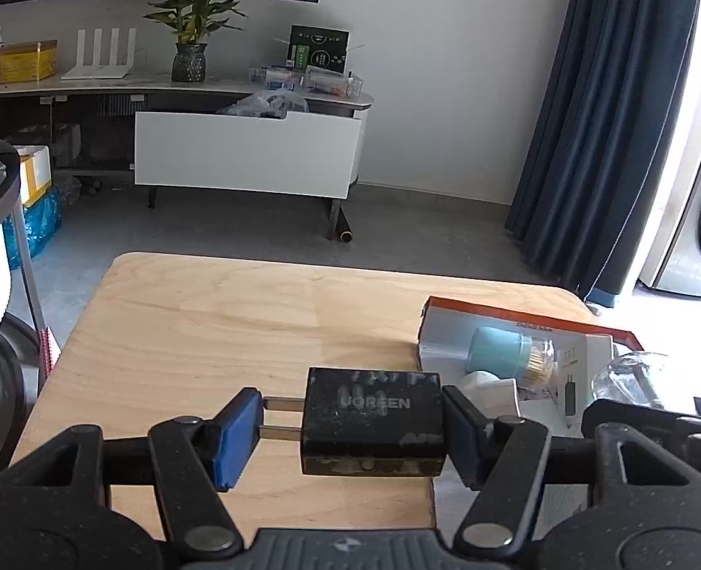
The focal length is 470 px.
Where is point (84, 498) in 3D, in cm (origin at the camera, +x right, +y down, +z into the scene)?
(-4.4, 3.5, 6.2)

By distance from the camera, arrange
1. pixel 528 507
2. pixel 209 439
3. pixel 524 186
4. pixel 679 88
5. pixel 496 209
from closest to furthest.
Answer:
pixel 528 507 → pixel 209 439 → pixel 679 88 → pixel 524 186 → pixel 496 209

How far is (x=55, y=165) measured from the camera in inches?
47.69

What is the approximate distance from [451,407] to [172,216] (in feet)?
4.730

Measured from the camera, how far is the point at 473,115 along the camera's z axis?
1623mm

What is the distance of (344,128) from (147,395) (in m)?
0.986

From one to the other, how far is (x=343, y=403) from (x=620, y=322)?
1499 mm

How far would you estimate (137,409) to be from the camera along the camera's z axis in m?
0.304

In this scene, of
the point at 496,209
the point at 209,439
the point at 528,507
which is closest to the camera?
the point at 528,507

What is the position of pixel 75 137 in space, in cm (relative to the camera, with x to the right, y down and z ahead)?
(-91.3, -49.2, 131.6)

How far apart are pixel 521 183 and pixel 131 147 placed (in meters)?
1.372

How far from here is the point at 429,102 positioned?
1.587 m

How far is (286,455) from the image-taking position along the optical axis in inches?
11.64

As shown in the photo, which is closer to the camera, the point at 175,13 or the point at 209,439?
the point at 209,439

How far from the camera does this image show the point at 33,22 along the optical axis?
3.803 ft

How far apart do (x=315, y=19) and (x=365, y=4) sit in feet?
0.576

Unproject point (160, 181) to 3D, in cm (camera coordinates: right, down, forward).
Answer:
(-50.5, -27.8, 116.3)

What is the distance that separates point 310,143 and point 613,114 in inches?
35.62

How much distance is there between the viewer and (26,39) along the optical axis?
118.0cm

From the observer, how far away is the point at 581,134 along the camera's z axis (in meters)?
1.295

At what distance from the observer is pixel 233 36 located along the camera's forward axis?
4.482ft

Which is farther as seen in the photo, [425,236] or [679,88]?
[425,236]

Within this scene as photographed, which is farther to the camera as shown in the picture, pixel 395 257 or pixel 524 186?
pixel 524 186
